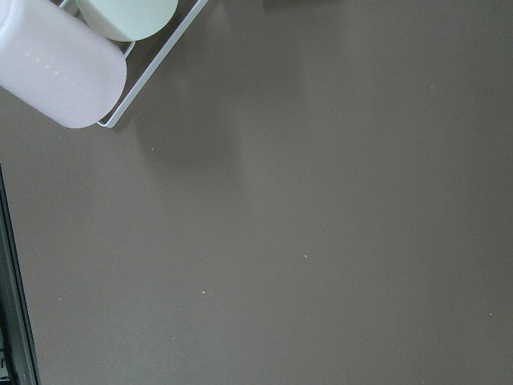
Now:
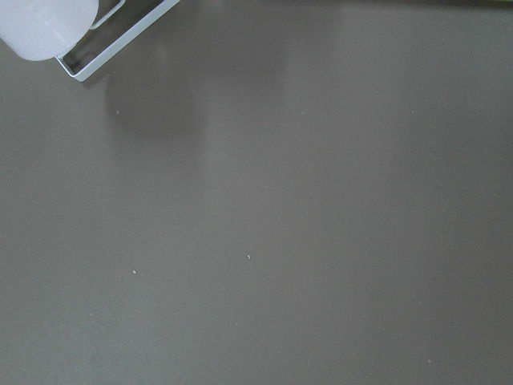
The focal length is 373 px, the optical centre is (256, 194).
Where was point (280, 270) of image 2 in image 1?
[338, 262]
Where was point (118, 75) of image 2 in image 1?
[144, 114]
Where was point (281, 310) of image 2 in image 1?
[346, 298]
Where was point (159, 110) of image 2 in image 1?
[191, 138]
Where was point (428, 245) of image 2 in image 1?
[471, 211]
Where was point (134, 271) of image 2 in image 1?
[203, 291]
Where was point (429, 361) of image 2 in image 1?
[491, 315]
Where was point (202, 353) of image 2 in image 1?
[282, 351]
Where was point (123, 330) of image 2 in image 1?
[206, 346]
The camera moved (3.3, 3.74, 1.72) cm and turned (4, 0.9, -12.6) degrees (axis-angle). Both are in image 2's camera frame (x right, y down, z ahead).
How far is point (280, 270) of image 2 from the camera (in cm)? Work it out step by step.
Same point in image 1: (338, 262)
Lens distortion: small
With the camera's turn undone = (338, 262) rotated by (-4, -0.9, 12.6) degrees = (313, 305)
Parallax in y = 305 - 270 = 35 px
Pixels from centre = 305 - 194 = 111 px
Depth = (focal length * move down - pixels from centre * move ahead) / parallax = (373 * 3.74 - 111 * 1.72) / 35 = (1395.02 - 190.92) / 35 = 1204.1 / 35 = 34.4 cm
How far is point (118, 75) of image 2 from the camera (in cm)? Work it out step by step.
Same point in image 1: (144, 114)
Lens distortion: small
With the camera's turn undone = (144, 114) rotated by (-4, -0.9, 12.6) degrees = (156, 118)
Parallax in y = 118 - 75 = 43 px
Pixels from centre = 118 - 194 = -76 px
Depth = (focal length * move down - pixels from centre * move ahead) / parallax = (373 * 3.74 - (-76) * 1.72) / 43 = (1395.02 - (-130.72)) / 43 = 1525.74 / 43 = 35.5 cm
